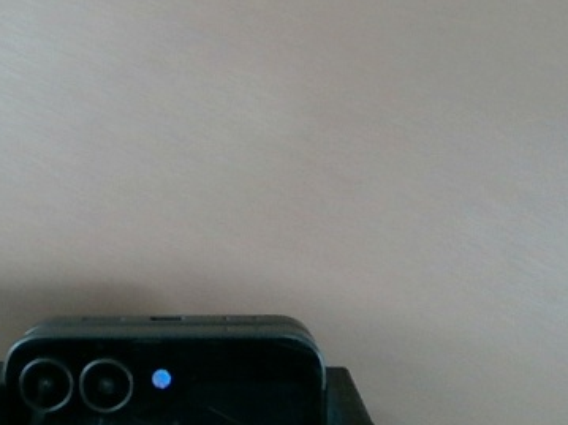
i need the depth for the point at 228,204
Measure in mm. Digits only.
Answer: 192
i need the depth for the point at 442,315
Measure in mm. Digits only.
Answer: 214
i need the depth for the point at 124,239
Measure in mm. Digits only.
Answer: 183
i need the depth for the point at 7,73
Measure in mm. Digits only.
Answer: 170
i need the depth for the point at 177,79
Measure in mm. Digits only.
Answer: 185
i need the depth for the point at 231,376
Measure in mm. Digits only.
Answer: 135
